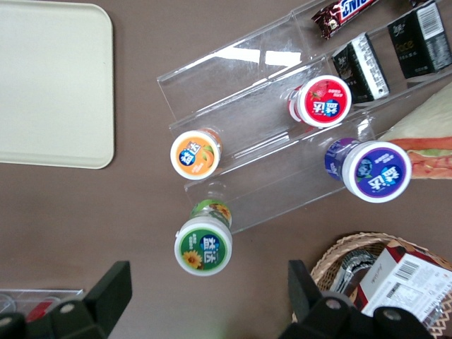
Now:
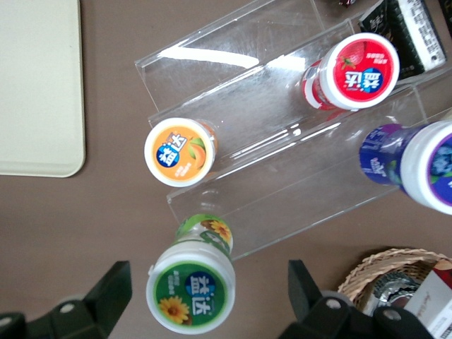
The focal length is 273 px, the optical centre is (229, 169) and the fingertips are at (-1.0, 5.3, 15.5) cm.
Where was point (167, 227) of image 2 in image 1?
[183, 209]
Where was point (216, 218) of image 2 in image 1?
[220, 203]
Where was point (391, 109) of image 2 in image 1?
[348, 127]
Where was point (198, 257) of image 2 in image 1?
[208, 225]
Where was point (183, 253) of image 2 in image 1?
[199, 223]
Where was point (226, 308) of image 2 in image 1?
[226, 259]
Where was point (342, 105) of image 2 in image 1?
[312, 124]
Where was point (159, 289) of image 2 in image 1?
[183, 246]
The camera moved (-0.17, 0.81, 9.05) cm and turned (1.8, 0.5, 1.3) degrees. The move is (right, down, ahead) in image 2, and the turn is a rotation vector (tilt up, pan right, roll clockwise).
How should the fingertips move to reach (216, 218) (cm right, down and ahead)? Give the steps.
Same point in image 1: (220, 203)
Lens distortion: small
Without the rotation = (220, 203) rotated by (-1.8, -0.5, -1.3) degrees = (218, 212)
Parallax in y = 212 − 218 = -6 px, too small to triangulate
Depth ≈ 23.9 cm
Right of the camera = (x − centre x) × depth ÷ focal length = (216 − 229) × 23.9 ÷ 273 = -1.1 cm
Down from the camera = (y − centre y) × depth ÷ focal length = (218 − 169) × 23.9 ÷ 273 = 4.3 cm
From the fingertips = (right, down, depth) − fingertips = (-1.1, 4.3, 23.9) − (-1.0, 5.3, 15.5) = (-0.1, -1.0, 8.4) cm
Between the fingers? no
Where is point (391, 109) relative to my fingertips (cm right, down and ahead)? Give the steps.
Same point in image 1: (348, 127)
Lens distortion: small
Without the rotation = (348, 127) rotated by (-1.8, -0.5, -1.3) degrees = (344, 133)
Parallax in x = 344 − 391 = -47 px
Pixels from centre = 344 − 229 = 115 px
Depth = (focal length × move right − pixels from centre × move ahead) ÷ parallax = (273 × (-0.17) − 115 × 9.05) ÷ (-47) = (-46.41 − 1040.75) ÷ (-47) = -1087.16 ÷ (-47) = 23.1 cm
Right of the camera ≈ 13.9 cm
Down from the camera ≈ -5.2 cm
From the fingertips = (right, down, depth) − fingertips = (13.9, -5.2, 23.1) − (-1.0, 5.3, 15.5) = (14.9, -10.5, 7.6) cm
Between the fingers? no
